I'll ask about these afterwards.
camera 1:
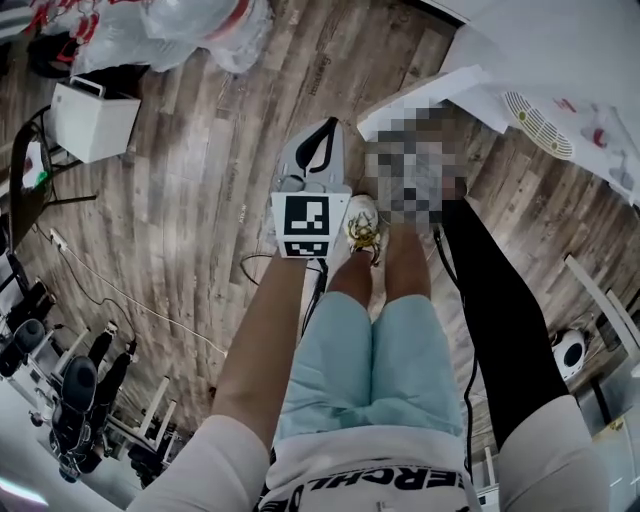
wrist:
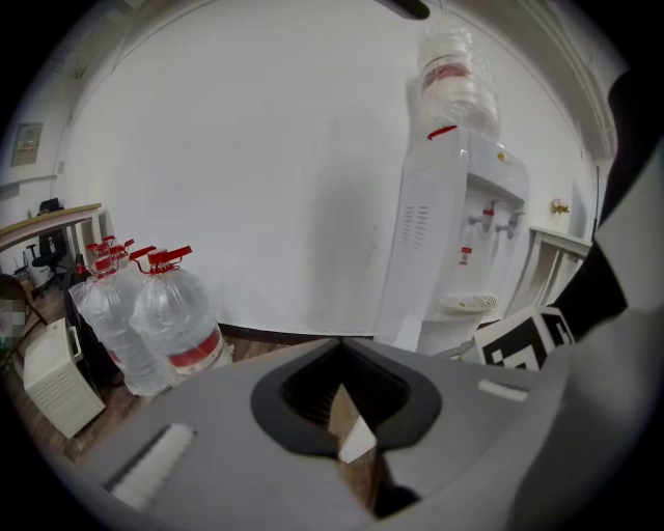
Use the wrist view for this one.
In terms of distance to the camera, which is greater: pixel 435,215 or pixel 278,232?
My answer is pixel 278,232.
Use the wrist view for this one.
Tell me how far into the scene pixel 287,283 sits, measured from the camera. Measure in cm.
Roughly 59.0cm.
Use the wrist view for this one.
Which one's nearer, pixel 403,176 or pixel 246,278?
The closer one is pixel 403,176.
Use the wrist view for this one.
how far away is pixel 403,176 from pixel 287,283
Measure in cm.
Roughly 57.1cm.
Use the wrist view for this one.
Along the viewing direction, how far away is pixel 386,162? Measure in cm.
Its depth is about 45.9cm.
